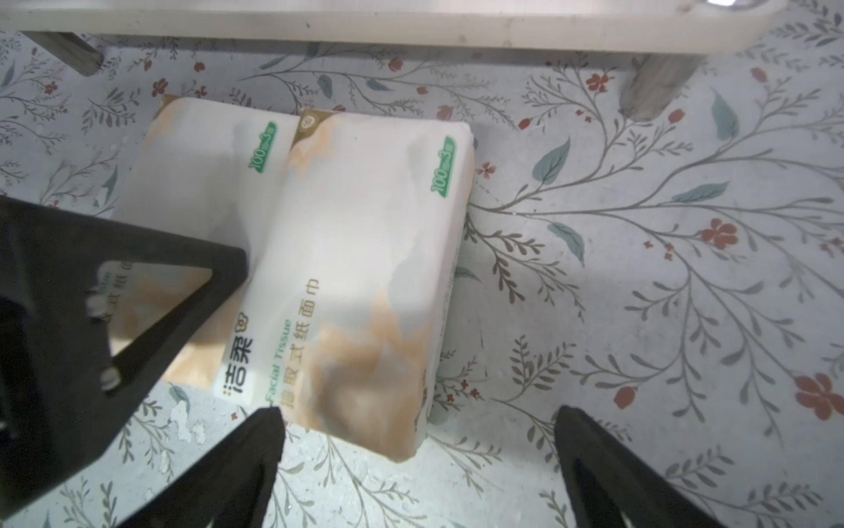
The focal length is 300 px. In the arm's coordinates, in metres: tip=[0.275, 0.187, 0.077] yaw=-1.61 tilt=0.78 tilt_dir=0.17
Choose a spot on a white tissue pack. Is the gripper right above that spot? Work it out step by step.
White tissue pack: pixel (338, 195)
Where the gripper would land: (429, 415)
Gap right in the image ≈ -0.038 m
Gap up in the image ≈ 0.084 m
Image right, in the arm's axes = (cos(yaw), sin(yaw)) = (cos(-1.61), sin(-1.61)) = (-0.039, -0.999)
Image up, in the arm's axes = (-sin(yaw), cos(yaw)) = (0.999, -0.039)
Move = gap right × image right + gap up × image up = -0.038 × (-0.039, -0.999) + 0.084 × (0.999, -0.039) = (0.085, 0.035) m
New position = tip + move = (0.275, 0.187) + (0.085, 0.035) = (0.360, 0.222) m
Length of the move = √(0.085² + 0.035²) = 0.092 m
Lined up (within 0.02 m)? 0.092 ≥ 0.02, so no
